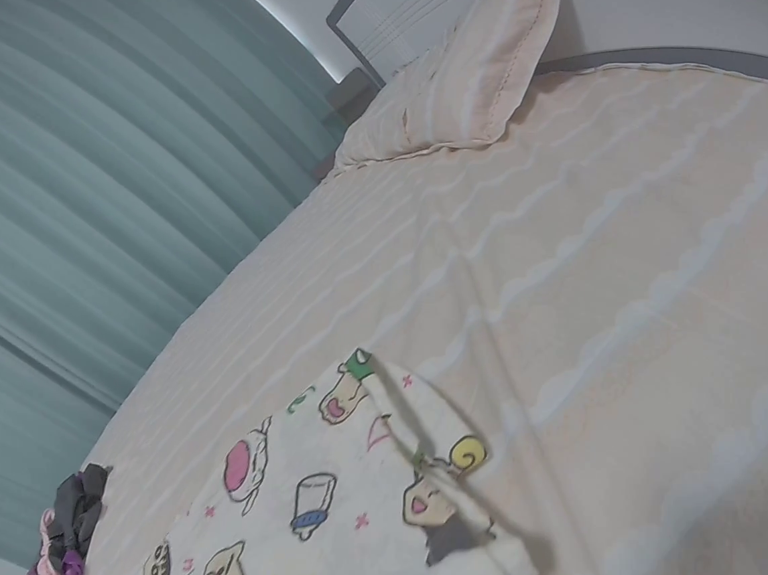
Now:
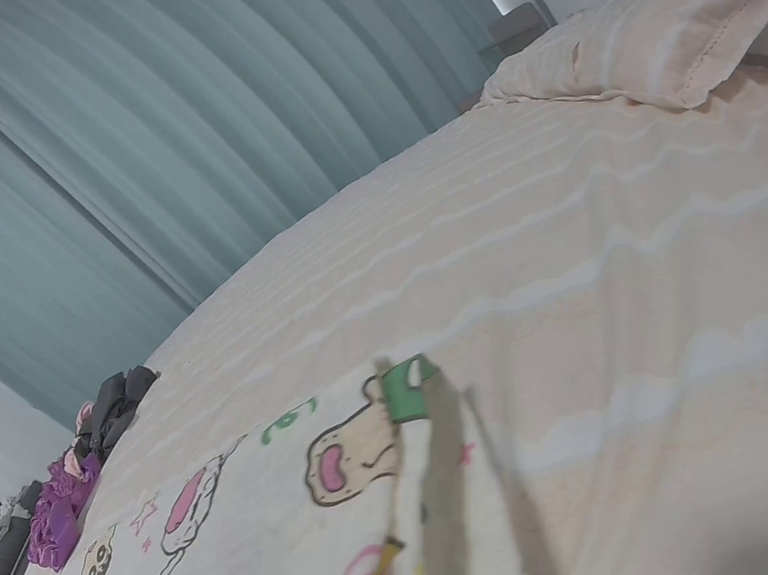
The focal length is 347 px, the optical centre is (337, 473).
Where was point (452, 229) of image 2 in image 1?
[350, 280]
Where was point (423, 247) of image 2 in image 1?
[334, 296]
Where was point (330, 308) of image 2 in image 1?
[279, 354]
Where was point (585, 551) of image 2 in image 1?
[475, 387]
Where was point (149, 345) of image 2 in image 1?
[81, 453]
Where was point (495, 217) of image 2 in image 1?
[377, 264]
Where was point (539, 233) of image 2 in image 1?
[407, 268]
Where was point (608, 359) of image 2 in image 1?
[460, 317]
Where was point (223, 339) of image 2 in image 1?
[179, 412]
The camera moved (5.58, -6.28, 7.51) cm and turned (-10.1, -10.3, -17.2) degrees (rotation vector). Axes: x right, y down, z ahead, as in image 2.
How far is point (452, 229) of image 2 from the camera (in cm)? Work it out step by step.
In image 1: (350, 280)
Lens distortion: too large to triangulate
Depth ~ 21.1 cm
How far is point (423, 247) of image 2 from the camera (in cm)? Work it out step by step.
In image 1: (334, 296)
Lens distortion: too large to triangulate
Depth ~ 22.2 cm
